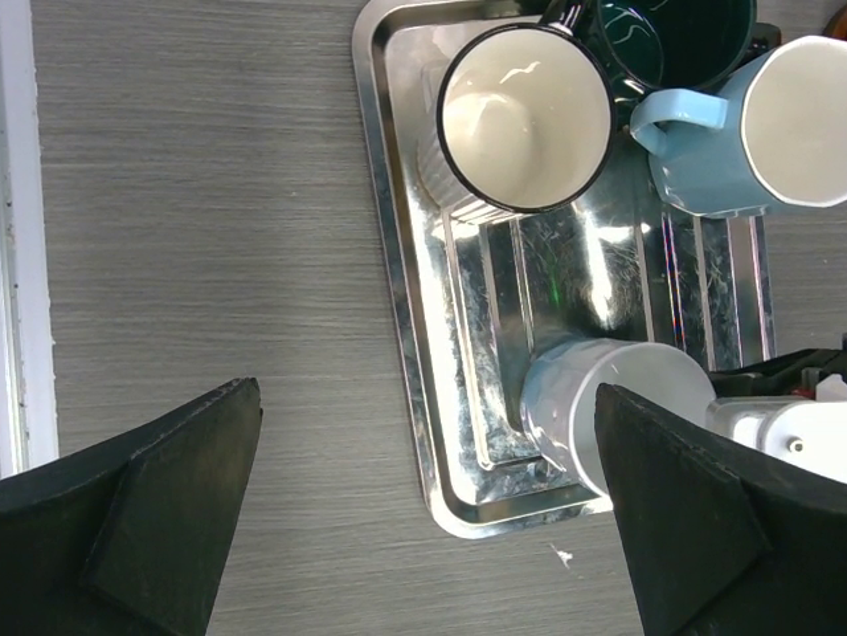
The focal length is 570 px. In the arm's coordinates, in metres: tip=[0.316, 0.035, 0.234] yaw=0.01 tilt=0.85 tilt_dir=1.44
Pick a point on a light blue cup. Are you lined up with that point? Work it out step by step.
Light blue cup: pixel (772, 146)
Going straight down, the gripper lands at: (379, 337)
Offset right in the image ≈ 0.210 m
Offset up in the image ≈ 0.108 m
Image right, in the arm's axes = (cos(yaw), sin(yaw)) = (cos(0.01), sin(0.01)) = (1.000, 0.010)
Image up, in the arm's axes = (-sin(yaw), cos(yaw)) = (-0.010, 1.000)
Move = offset right × image right + offset up × image up = 0.210 × (1.000, 0.010) + 0.108 × (-0.010, 1.000) = (0.209, 0.110) m
Goal = tip + move = (0.316, 0.035) + (0.209, 0.110) = (0.525, 0.145) m
Distance to move = √(0.209² + 0.110²) = 0.236 m
Lined up (within 0.02 m)? 0.236 ≥ 0.02, so no
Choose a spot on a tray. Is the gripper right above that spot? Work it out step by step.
Tray: pixel (612, 268)
Going straight down, the gripper lands at: (379, 337)
Offset right in the image ≈ 0.156 m
Offset up in the image ≈ 0.045 m
Image right, in the arm's axes = (cos(yaw), sin(yaw)) = (cos(0.01), sin(0.01)) = (1.000, 0.010)
Image up, in the arm's axes = (-sin(yaw), cos(yaw)) = (-0.010, 1.000)
Move = offset right × image right + offset up × image up = 0.156 × (1.000, 0.010) + 0.045 × (-0.010, 1.000) = (0.156, 0.047) m
Goal = tip + move = (0.316, 0.035) + (0.156, 0.047) = (0.472, 0.082) m
Distance to move = √(0.156² + 0.047²) = 0.163 m
Lined up (within 0.02 m)? 0.163 ≥ 0.02, so no
